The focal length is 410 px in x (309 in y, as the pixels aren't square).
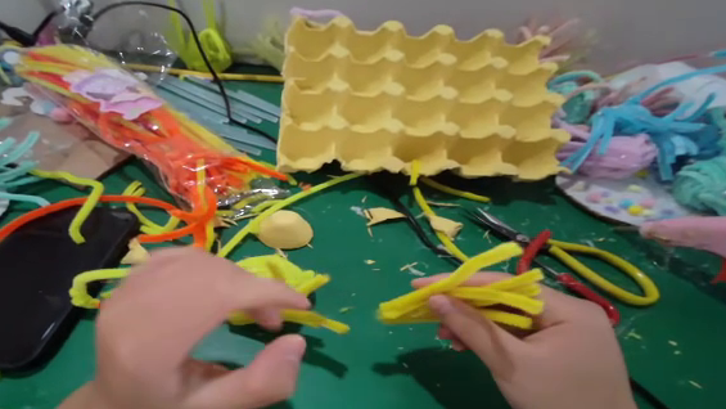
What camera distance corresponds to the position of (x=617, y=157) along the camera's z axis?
0.433 meters

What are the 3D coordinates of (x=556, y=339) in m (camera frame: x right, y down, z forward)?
(0.081, 0.077, 0.178)

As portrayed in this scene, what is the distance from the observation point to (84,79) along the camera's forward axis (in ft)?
1.209

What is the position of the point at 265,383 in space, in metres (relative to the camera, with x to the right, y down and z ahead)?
(-0.031, 0.075, 0.114)

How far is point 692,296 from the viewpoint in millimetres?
349

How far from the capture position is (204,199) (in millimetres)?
297

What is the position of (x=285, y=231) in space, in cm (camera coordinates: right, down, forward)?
(-6.2, 2.8, 31.2)

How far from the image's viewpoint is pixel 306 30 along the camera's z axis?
44.7cm

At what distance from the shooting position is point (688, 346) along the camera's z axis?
0.302 metres

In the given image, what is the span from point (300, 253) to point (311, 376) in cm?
12.5

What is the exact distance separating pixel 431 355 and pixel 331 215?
171 mm

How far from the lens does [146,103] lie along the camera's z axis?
0.355 meters

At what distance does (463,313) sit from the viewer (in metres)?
0.189

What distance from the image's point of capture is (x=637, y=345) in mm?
280
